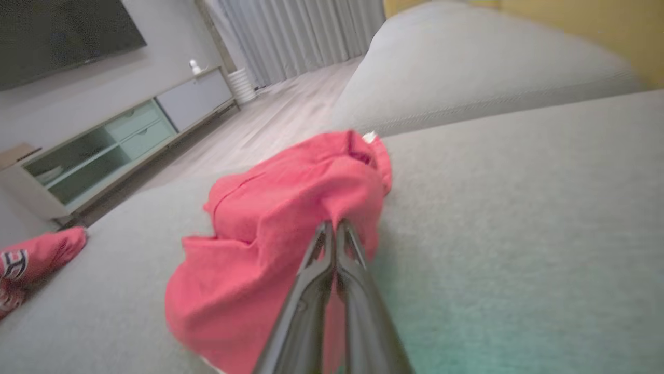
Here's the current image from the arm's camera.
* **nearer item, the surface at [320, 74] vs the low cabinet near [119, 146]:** low cabinet near [119, 146]
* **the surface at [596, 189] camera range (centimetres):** 15
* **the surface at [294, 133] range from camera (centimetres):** 164
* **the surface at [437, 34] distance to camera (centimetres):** 78
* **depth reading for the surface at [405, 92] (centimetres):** 49
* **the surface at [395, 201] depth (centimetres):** 20
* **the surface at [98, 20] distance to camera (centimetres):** 185
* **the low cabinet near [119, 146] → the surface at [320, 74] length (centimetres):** 223
